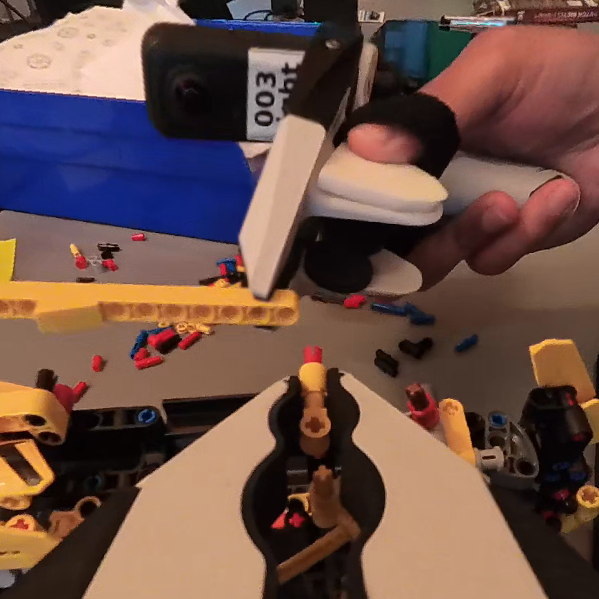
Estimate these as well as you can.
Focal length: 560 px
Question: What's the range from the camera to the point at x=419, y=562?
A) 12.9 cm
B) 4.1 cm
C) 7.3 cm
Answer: C

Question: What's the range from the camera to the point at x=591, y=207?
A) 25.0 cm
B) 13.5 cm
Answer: A

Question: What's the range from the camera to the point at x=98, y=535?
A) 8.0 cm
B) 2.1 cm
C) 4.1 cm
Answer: A

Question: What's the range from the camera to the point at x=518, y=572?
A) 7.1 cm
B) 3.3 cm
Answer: A

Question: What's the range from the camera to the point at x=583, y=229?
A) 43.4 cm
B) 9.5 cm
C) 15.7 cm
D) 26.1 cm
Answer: D

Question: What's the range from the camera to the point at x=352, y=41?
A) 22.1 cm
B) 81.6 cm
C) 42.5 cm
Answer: A

